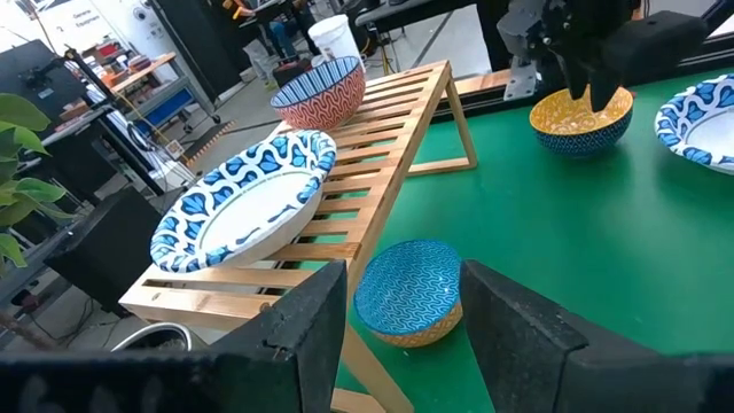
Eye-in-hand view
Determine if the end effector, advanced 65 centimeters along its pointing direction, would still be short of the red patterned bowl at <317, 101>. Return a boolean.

False

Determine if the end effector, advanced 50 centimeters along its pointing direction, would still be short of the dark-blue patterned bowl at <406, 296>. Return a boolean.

False

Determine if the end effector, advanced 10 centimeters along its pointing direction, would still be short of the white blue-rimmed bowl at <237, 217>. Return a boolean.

True

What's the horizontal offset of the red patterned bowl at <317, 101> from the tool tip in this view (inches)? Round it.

3 inches to the left.

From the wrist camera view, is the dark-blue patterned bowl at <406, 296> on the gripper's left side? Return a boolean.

False

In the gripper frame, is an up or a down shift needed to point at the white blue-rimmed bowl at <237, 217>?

Down.

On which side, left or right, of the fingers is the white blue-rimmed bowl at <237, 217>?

Left.

